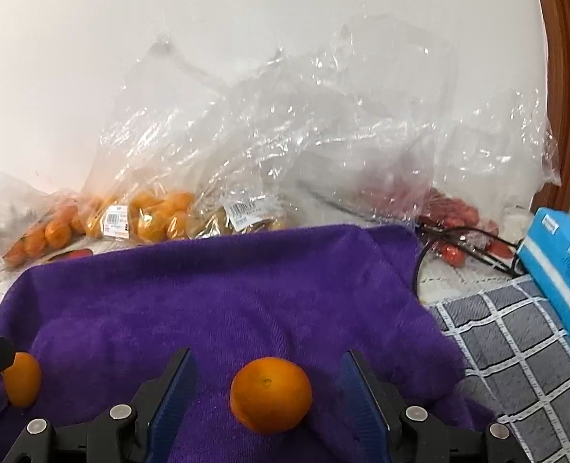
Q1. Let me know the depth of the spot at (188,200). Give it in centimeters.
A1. 32.4 centimeters or so.

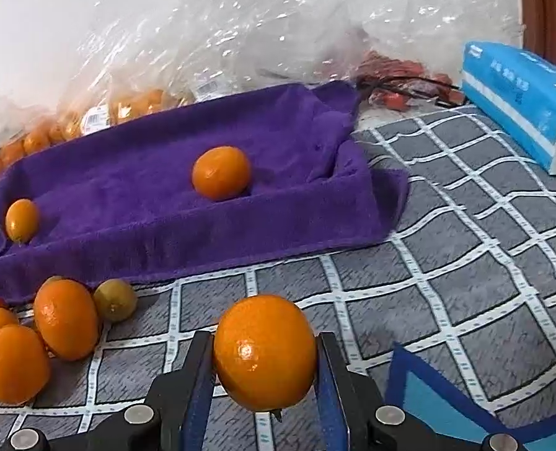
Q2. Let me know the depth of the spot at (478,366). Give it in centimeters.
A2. 13.3 centimeters or so.

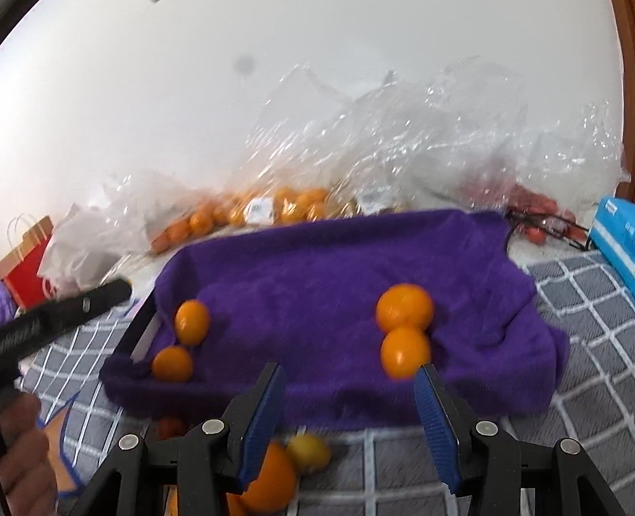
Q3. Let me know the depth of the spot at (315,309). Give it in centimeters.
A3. 24.7 centimeters or so.

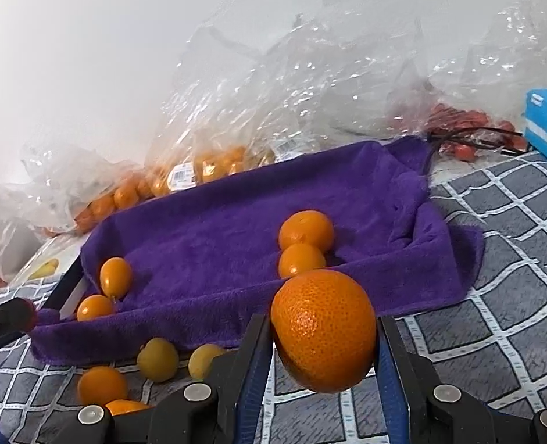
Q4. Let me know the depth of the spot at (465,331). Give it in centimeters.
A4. 16.2 centimeters or so.

